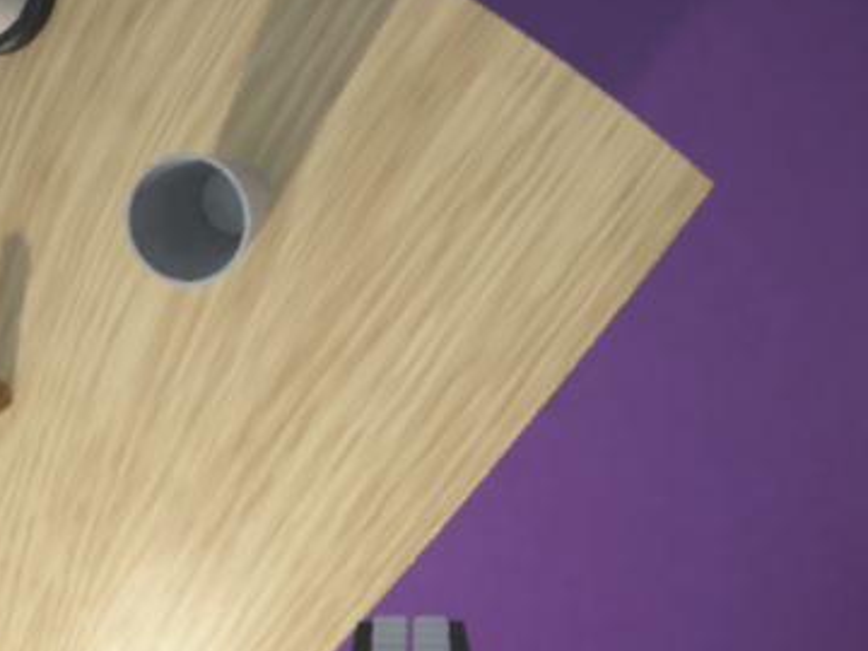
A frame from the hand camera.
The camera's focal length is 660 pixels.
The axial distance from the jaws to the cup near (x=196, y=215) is 32.3cm.
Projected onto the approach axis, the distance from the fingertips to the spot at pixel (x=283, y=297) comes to 33.8cm.
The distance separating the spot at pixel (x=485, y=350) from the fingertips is 34.1cm.
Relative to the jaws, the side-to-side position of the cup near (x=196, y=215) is 13.9cm to the left.
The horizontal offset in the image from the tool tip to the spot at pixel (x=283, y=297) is 8.7cm to the left.
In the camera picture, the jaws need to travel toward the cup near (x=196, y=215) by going up.
